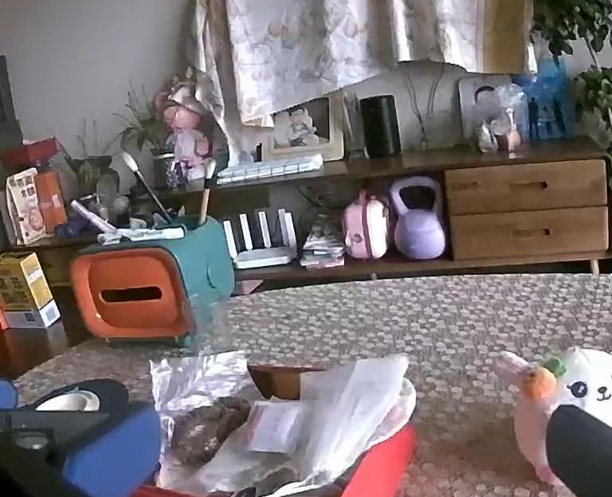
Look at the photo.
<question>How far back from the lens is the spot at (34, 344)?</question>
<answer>2.29 meters.</answer>
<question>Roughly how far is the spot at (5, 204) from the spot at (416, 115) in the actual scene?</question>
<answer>1.82 meters.</answer>
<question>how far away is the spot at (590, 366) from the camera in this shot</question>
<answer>0.38 meters.</answer>
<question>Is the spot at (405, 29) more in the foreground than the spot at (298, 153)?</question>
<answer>Yes.</answer>
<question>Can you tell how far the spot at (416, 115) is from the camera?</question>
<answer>2.08 meters.</answer>
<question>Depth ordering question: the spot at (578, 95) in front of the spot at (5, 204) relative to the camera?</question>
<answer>Yes.</answer>
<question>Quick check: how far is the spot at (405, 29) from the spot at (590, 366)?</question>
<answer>1.68 meters.</answer>
